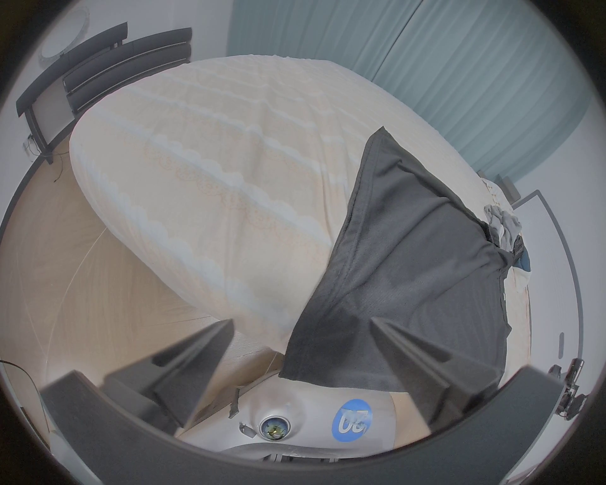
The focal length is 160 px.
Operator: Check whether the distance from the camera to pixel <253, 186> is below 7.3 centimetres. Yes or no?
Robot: No.
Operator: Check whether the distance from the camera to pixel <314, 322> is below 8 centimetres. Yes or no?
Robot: No.
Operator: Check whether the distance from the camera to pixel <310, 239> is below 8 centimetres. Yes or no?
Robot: No.
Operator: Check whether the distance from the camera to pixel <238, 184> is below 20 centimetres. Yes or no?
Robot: Yes.
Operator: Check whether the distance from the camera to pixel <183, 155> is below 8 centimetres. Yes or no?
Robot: No.
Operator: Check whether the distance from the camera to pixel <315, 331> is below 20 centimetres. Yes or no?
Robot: Yes.
